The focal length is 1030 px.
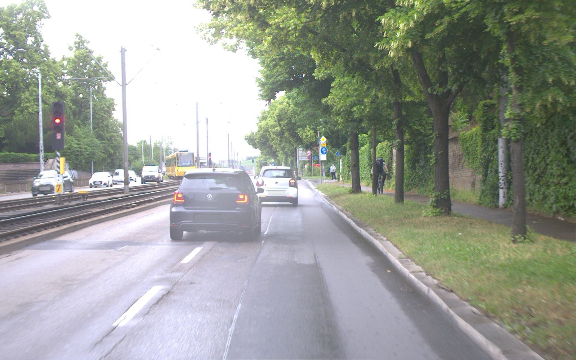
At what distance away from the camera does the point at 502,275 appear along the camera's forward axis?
11.7 meters

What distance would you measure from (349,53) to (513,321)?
73.9 feet

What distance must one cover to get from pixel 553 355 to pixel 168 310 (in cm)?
432

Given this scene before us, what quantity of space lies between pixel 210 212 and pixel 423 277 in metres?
6.79

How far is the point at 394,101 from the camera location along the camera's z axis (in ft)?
123

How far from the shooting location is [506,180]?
29904 mm

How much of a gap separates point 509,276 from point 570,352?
4.20 m

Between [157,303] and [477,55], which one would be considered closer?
[157,303]

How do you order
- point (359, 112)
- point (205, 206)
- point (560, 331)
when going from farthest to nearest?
point (359, 112) → point (205, 206) → point (560, 331)

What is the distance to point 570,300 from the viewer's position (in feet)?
32.2

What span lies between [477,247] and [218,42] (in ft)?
56.4

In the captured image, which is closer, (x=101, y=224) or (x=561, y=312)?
(x=561, y=312)

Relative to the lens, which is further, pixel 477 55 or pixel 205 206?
pixel 477 55

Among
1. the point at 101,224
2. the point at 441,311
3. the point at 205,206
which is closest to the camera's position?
the point at 441,311

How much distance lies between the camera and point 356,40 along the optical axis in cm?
3094

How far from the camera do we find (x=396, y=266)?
15.1 m

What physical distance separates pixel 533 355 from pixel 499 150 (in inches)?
965

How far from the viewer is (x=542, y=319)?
8.97 meters

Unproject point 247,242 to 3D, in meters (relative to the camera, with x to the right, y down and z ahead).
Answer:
(-0.72, 1.24, 19.30)

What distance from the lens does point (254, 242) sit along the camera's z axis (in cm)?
1932

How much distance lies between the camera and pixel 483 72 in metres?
22.4

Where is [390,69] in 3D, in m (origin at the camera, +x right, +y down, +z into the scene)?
(3.00, -3.03, 29.47)

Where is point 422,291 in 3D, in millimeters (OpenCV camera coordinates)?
(1626, 1366, 12249)
